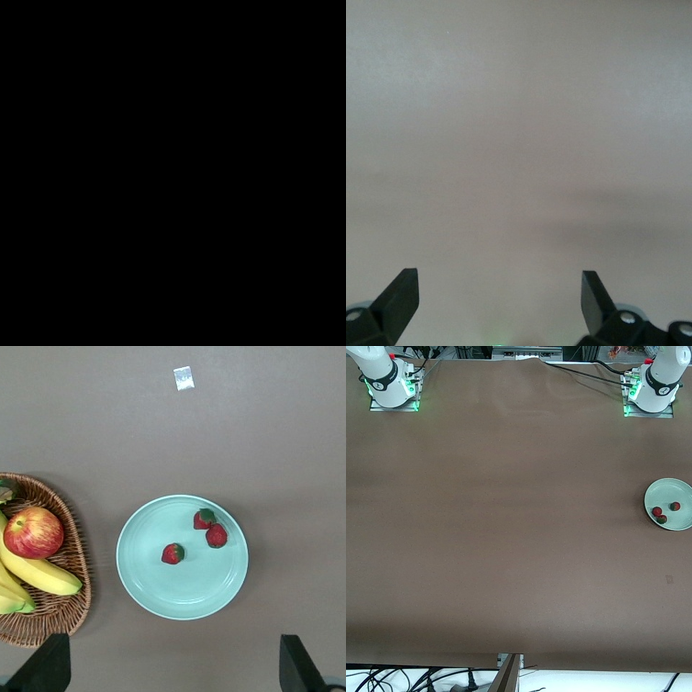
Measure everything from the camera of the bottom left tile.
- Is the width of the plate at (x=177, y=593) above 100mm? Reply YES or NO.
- YES
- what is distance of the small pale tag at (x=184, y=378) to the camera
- The camera is separated from the small pale tag at (x=184, y=378) by 506mm.
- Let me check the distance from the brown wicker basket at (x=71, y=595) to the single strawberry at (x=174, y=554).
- The segment joining the brown wicker basket at (x=71, y=595) and the single strawberry at (x=174, y=554) has a length of 181mm.
